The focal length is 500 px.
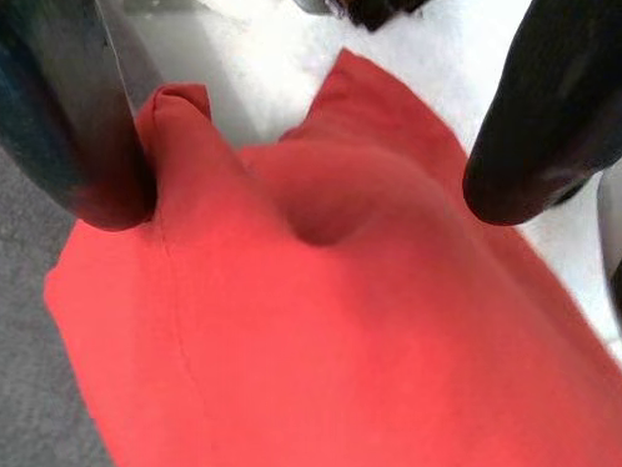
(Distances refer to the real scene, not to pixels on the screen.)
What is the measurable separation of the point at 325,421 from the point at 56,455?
147 mm

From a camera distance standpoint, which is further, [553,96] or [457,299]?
[457,299]

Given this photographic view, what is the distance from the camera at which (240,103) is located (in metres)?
0.584

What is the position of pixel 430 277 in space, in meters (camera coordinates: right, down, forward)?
(0.022, 0.008, 0.091)

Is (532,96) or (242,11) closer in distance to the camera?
(532,96)

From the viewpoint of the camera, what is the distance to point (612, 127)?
0.070 m

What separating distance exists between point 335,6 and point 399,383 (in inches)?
9.93

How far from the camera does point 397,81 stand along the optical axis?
1.755ft

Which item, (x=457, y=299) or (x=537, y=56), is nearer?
(x=537, y=56)

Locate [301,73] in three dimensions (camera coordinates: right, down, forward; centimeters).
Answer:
(-1.2, -18.8, 57.8)

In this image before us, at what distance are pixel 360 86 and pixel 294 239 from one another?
486mm

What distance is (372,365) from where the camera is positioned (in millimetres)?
81

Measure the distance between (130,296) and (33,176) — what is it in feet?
0.114

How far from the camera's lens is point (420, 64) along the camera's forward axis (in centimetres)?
57.4

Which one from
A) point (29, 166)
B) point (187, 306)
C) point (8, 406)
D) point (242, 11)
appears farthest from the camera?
point (242, 11)

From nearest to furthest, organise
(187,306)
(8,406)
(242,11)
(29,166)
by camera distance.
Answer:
1. (29,166)
2. (187,306)
3. (8,406)
4. (242,11)

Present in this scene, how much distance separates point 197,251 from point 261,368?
0.076 feet

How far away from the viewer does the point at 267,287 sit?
83mm

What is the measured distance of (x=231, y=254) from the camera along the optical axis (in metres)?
0.084

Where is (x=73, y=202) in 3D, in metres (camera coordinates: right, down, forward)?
(-0.037, -0.005, 0.075)

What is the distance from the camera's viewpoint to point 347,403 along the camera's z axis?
8.0cm

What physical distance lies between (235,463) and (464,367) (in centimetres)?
4.3

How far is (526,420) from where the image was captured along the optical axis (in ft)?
0.284
